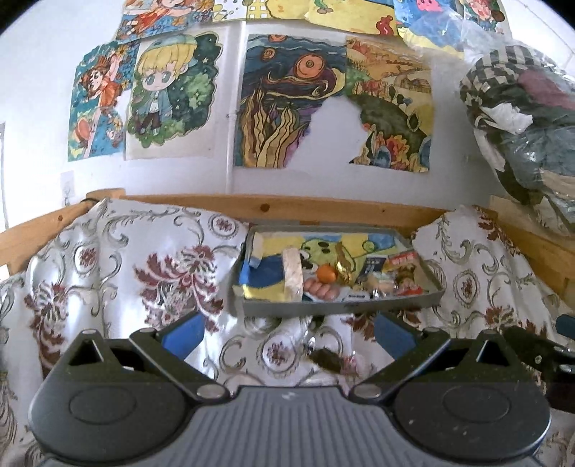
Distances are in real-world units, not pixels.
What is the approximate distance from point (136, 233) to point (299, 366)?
34.6 cm

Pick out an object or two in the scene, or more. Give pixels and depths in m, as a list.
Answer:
- grey metal tray [338, 308]: 0.406 m
- orange ball [326, 273]: 0.449 m
- long pale bar [293, 275]: 0.423 m
- gold-wrapped sweet [344, 268]: 0.454 m
- wooden rail [323, 208]: 0.612 m

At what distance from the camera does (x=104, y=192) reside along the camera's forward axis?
55.5cm

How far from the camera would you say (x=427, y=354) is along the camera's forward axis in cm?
7.3

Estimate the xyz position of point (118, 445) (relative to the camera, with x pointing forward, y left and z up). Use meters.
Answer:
(0.034, 0.034, -0.039)

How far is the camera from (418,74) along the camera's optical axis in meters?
0.566

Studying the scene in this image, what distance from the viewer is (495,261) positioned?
15.69 inches

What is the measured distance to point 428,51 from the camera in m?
0.460

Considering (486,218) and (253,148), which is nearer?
(486,218)

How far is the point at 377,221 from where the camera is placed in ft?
2.050

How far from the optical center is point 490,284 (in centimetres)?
37.6

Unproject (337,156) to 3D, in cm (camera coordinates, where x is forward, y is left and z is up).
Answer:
(63.9, -12.0, 23.6)

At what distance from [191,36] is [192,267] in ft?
2.019

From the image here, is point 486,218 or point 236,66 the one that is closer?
point 486,218

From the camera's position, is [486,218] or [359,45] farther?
[359,45]

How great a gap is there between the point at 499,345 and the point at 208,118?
69.1cm

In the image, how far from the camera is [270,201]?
601mm

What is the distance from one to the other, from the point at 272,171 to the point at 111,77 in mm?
576
